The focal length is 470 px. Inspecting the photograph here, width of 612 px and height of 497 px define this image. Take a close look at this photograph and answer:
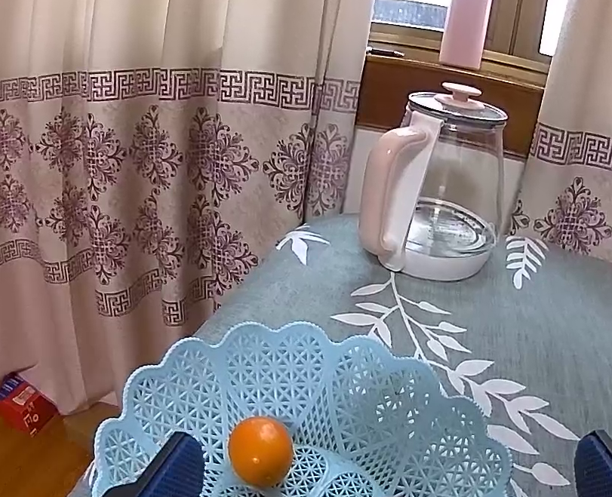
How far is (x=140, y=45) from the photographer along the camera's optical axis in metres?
0.68

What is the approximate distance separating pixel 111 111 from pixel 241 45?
24.6 centimetres

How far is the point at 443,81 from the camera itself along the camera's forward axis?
645mm

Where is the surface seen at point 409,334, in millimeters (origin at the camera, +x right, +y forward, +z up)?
(90, 393, -75)

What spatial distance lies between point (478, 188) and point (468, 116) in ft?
0.31

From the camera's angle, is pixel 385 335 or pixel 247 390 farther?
pixel 385 335

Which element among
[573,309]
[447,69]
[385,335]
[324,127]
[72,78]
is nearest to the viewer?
[385,335]

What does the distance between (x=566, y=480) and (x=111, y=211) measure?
77.2 centimetres

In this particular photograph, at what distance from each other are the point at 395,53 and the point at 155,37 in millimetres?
394

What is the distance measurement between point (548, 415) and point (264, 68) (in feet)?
1.91

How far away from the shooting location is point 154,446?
0.752 feet

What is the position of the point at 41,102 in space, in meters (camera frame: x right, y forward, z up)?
(-0.548, 0.807, 0.307)

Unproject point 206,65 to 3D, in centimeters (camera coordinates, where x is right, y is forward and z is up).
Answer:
(-16.7, 69.7, 29.4)

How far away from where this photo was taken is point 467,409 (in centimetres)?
25.4

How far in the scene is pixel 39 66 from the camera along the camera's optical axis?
0.78 metres

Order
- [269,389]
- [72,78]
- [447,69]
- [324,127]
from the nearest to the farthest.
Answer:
1. [269,389]
2. [447,69]
3. [324,127]
4. [72,78]

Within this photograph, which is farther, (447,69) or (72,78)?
(72,78)

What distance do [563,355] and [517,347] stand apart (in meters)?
0.05

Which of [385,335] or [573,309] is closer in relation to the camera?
[385,335]

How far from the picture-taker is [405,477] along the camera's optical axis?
0.833ft

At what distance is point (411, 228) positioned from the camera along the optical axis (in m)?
0.52

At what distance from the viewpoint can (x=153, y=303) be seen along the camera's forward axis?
88.4cm

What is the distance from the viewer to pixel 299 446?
0.28 m
